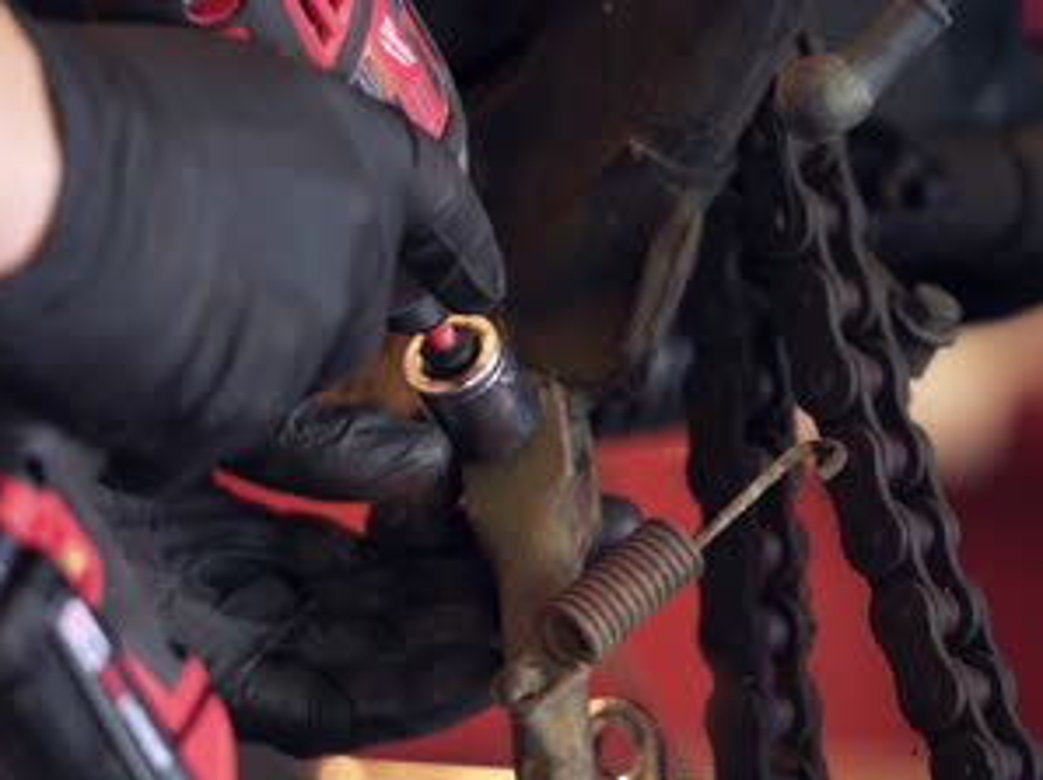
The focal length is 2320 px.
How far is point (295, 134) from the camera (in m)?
0.465
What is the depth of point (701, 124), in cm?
55.7
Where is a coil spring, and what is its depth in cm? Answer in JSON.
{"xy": [621, 592], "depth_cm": 51.4}
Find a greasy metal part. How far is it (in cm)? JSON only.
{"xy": [537, 571], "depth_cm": 55.6}
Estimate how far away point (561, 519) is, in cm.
56.0
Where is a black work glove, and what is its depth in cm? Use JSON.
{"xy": [267, 568], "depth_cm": 60.0}
